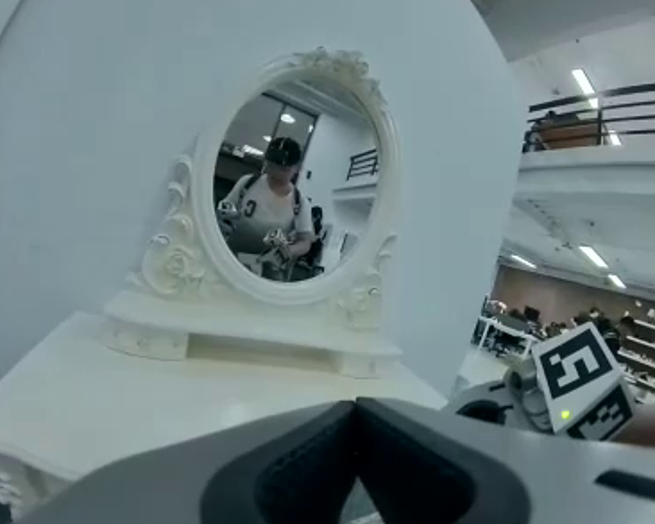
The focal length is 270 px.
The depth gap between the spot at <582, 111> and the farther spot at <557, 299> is 2.01 m.
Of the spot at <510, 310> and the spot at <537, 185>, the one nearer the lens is the spot at <537, 185>.
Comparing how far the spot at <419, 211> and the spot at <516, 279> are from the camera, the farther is the spot at <516, 279>.
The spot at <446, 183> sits 0.86 m from the camera.
